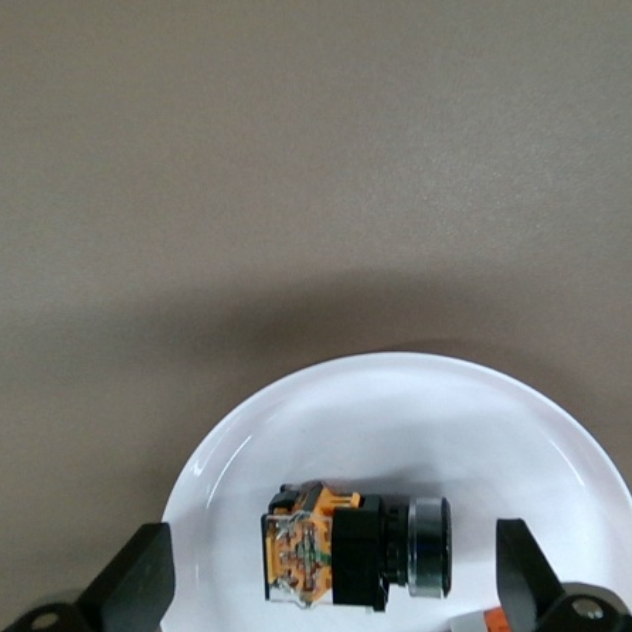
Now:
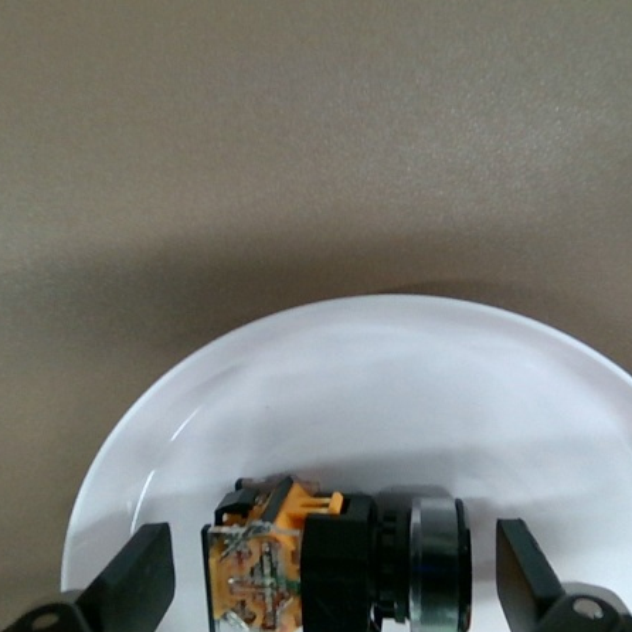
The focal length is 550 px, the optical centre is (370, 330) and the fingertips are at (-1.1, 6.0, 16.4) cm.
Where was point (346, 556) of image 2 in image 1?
[363, 536]
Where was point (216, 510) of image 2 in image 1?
[269, 505]
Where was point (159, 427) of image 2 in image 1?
[227, 445]
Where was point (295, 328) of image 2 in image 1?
[325, 375]
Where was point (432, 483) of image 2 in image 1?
[425, 486]
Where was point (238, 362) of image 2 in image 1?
[284, 399]
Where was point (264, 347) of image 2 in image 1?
[302, 389]
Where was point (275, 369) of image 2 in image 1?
[310, 404]
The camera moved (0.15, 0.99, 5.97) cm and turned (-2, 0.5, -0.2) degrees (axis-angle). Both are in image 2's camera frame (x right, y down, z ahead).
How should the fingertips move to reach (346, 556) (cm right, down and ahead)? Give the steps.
Same point in image 1: (363, 536)
Lens distortion: small
Corrected for the turn = (363, 536) rotated by (2, -0.5, 0.2) degrees = (358, 514)
Disparity in y = 514 - 556 = -42 px
Pixels from centre = 514 - 330 = 184 px
Depth = (focal length · move down - pixels from centre · move ahead) / disparity = (550 · 0.99 - 184 · 5.97) / (-42) = (544.5 - 1098.48) / (-42) = -553.98 / (-42) = 13.2 cm
Right of the camera = (x - centre x) · depth / focal length = (346 - 370) · 13.2 / 550 = -0.6 cm
Down from the camera = (y - centre y) · depth / focal length = (556 - 330) · 13.2 / 550 = 5.4 cm
From the fingertips = (right, down, depth) - fingertips = (-0.6, 5.4, 13.2) - (-1.1, 6.0, 16.4) = (0.5, -0.6, -3.2) cm
Would the fingertips close on that exact spot? maybe
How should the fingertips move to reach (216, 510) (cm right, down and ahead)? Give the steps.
Same point in image 1: (269, 505)
Lens distortion: small
Corrected for the turn = (269, 505) rotated by (2, -0.5, 0.2) degrees = (265, 484)
Disparity in x = 265 - 216 = 49 px
Pixels from centre = 265 - 370 = -105 px
Depth = (focal length · move right - pixels from centre · move ahead) / disparity = (550 · 0.15 - (-105) · 5.97) / 49 = (82.5 - (-626.85)) / 49 = 709.35 / 49 = 14.5 cm
Right of the camera = (x - centre x) · depth / focal length = (216 - 370) · 14.5 / 550 = -4.1 cm
Down from the camera = (y - centre y) · depth / focal length = (510 - 330) · 14.5 / 550 = 4.7 cm
From the fingertips = (right, down, depth) - fingertips = (-4.1, 4.7, 14.5) - (-1.1, 6.0, 16.4) = (-3.0, -1.3, -1.9) cm
Would the fingertips close on that exact spot? maybe
